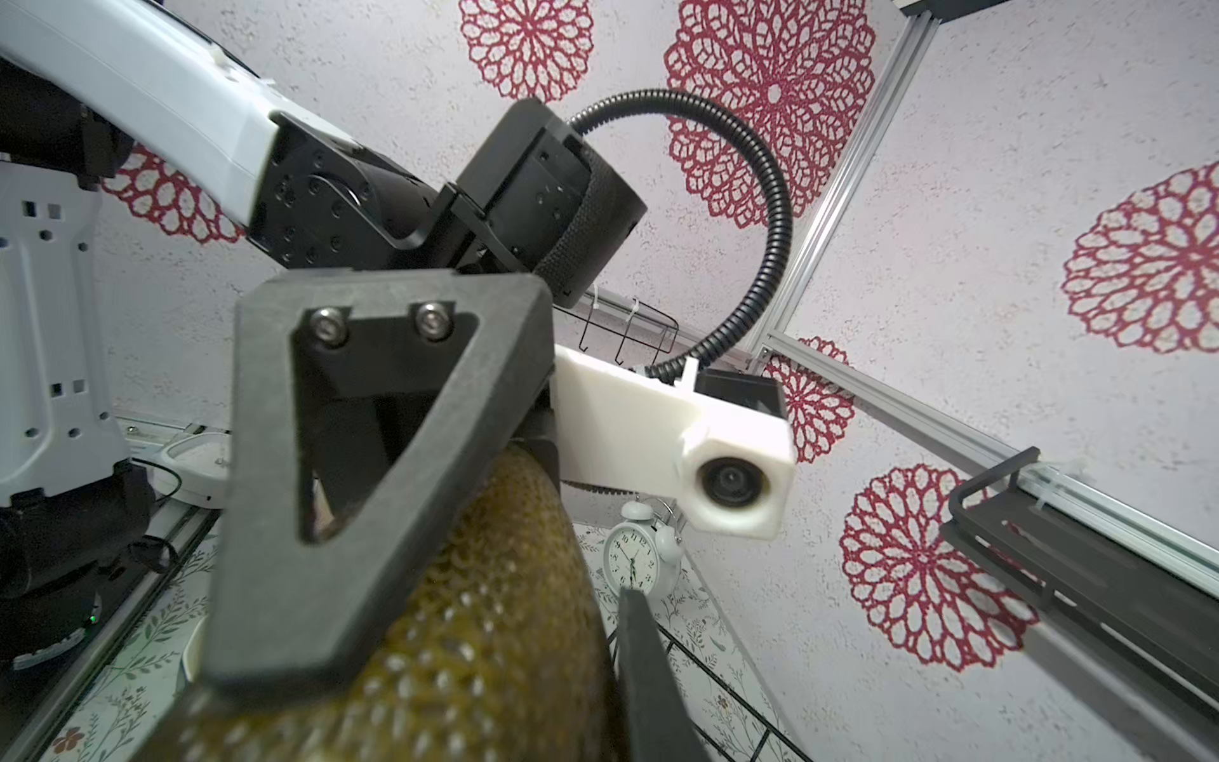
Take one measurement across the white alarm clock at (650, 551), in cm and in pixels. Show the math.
Actual span: about 12.1 cm
Edge pixels: (604, 544), (681, 557)
Span in pixels = sqrt((681 - 604)^2 + (557 - 544)^2) = 78 px
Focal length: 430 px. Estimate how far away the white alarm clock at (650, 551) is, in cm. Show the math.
Distance from the camera = focal length * actual span / span in pixels = 430 * 12.1 / 78 = 66.7 cm
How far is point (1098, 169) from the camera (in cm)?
45.5
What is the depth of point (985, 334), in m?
0.510
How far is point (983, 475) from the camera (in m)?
0.404
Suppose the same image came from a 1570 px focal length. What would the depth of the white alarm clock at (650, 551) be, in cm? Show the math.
Distance from the camera = focal length * actual span / span in pixels = 1570 * 12.1 / 78 = 243.6 cm
